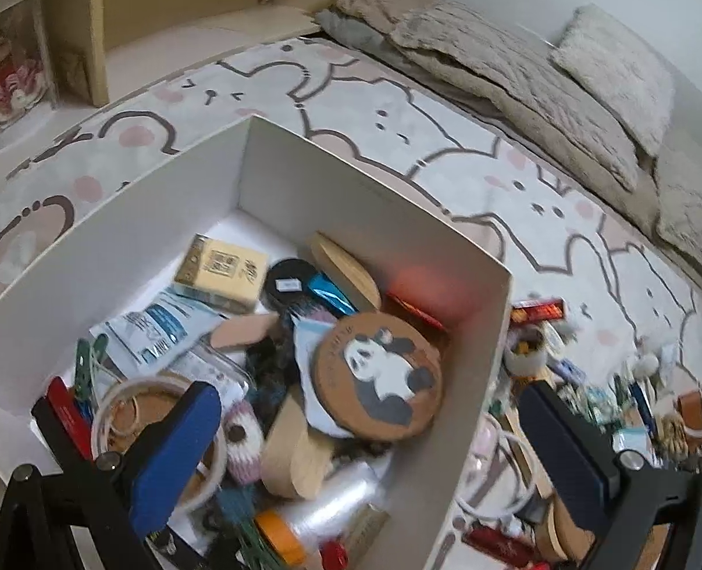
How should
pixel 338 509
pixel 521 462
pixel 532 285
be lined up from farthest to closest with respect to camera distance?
1. pixel 532 285
2. pixel 521 462
3. pixel 338 509

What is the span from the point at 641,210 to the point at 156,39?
3.749 feet

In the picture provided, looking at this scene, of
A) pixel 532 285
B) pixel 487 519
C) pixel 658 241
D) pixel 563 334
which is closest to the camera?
pixel 487 519

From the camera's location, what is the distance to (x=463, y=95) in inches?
26.40

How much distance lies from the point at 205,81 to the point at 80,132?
21.8cm

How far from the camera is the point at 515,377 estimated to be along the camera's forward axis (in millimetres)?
322

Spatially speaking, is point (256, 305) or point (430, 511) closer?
point (430, 511)

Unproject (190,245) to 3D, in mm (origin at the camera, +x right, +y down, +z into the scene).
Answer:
(-153, -37, 315)

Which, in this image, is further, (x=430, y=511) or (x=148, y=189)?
(x=148, y=189)

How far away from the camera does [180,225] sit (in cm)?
28.2

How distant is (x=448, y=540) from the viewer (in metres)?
0.24

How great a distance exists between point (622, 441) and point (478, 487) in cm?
19.6

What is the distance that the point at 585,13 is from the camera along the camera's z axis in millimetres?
627

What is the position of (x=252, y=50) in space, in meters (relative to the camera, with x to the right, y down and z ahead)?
(-0.191, -0.440, 0.552)

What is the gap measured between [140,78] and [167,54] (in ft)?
0.35

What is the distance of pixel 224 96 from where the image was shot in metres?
0.47

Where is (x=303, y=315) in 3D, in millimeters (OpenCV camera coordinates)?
(-37, 24, 278)

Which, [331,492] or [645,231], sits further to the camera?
[645,231]

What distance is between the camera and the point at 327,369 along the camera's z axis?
0.778ft

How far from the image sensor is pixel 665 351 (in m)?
0.37

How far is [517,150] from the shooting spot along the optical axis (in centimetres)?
63.9

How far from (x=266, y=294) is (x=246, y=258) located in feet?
0.12

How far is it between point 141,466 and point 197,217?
27.2 cm
